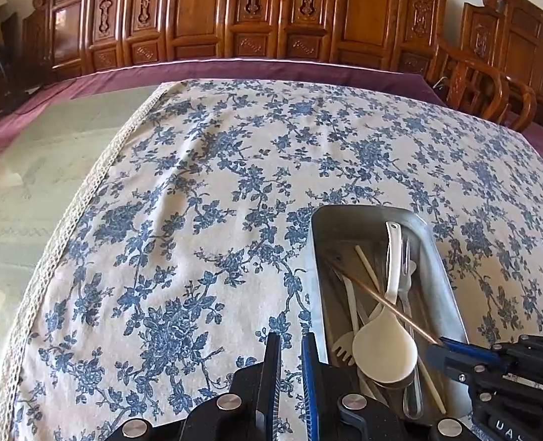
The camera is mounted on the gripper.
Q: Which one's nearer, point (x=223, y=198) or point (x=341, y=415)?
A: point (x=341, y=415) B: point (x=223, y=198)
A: A
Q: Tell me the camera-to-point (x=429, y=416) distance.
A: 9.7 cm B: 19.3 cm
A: B
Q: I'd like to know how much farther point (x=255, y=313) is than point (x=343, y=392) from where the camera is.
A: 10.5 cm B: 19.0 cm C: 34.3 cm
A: B
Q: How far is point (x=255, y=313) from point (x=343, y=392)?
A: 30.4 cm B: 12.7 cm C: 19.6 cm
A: C
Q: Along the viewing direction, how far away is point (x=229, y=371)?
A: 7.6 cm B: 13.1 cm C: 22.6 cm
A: C
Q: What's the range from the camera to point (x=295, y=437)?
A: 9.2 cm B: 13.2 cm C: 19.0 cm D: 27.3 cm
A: C
